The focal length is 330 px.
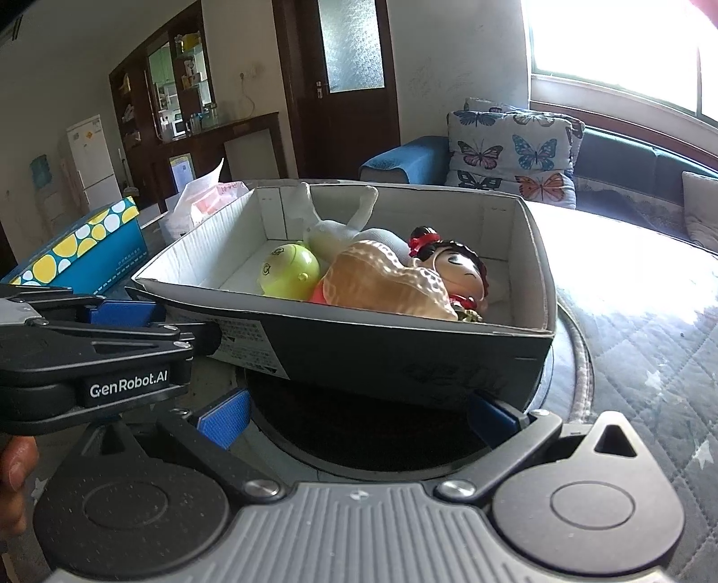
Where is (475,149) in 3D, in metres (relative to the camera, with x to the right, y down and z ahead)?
(0.532, -0.731, 1.329)

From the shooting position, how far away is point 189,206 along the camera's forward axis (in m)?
0.38

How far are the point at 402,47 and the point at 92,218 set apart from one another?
6.259ft

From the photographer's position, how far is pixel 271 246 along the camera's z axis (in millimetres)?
370

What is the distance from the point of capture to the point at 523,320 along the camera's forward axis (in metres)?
0.19

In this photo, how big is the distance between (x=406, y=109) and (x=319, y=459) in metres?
2.02

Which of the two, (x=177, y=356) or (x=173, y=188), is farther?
(x=173, y=188)

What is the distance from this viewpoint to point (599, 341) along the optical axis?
0.685 feet

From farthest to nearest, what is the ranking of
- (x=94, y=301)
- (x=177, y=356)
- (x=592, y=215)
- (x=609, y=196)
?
1. (x=609, y=196)
2. (x=592, y=215)
3. (x=94, y=301)
4. (x=177, y=356)

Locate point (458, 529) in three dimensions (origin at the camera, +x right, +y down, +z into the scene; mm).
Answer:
(16, 36, 45)

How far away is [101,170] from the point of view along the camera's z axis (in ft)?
9.22

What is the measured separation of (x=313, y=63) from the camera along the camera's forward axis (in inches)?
78.27

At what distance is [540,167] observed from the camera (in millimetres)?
1200

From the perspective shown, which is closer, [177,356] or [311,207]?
[177,356]

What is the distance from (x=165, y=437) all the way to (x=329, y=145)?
2.56 metres

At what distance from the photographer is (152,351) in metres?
0.10

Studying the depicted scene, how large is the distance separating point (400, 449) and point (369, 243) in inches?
4.49

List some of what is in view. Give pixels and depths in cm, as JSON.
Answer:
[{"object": "round dark inset", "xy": [359, 439], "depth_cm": 18.1}, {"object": "black-haired doll", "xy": [457, 264], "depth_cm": 20.7}]
